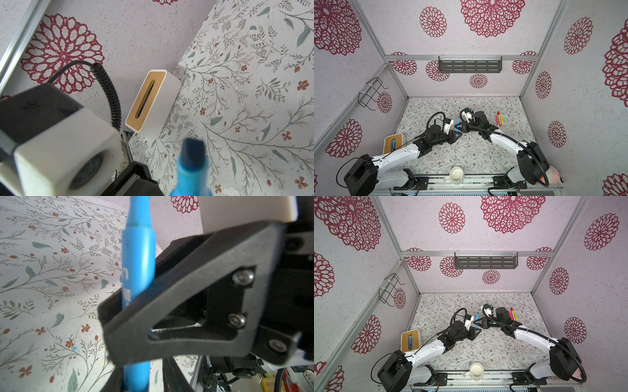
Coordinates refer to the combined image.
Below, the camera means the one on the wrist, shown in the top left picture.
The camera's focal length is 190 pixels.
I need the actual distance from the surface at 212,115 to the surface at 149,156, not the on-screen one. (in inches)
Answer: Approx. 8.9 in
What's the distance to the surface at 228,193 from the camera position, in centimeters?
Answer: Approx. 28.7 cm
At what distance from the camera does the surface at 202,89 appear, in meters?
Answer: Approx. 0.458 m
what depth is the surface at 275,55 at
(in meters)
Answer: Approx. 0.321 m
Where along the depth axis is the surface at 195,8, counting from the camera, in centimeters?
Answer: Approx. 64.9 cm
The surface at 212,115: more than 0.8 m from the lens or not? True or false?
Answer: False
